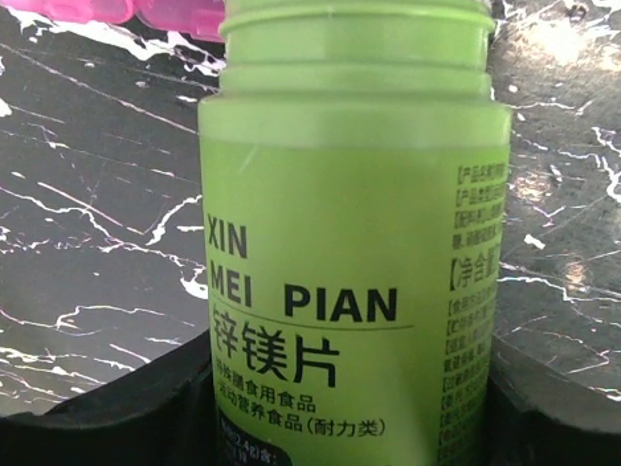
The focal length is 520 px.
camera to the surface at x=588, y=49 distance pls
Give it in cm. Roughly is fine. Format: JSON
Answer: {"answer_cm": 11}
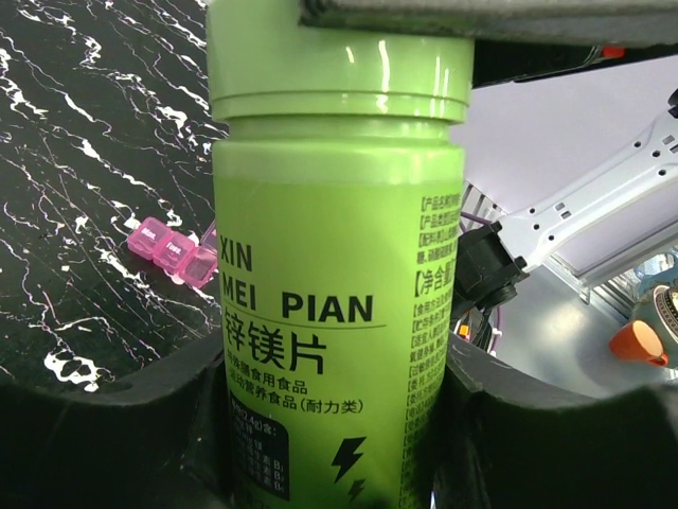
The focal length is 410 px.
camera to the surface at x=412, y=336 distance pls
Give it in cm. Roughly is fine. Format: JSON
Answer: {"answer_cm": 7}
